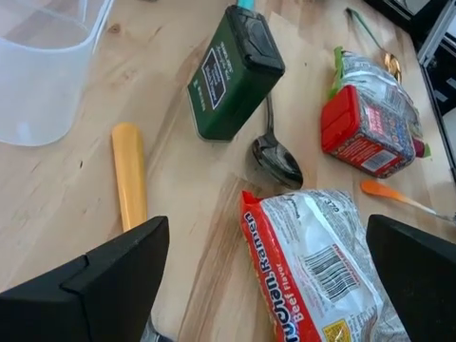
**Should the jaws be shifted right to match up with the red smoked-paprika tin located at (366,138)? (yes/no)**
Yes.

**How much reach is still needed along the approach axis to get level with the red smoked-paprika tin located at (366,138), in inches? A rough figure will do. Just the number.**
7

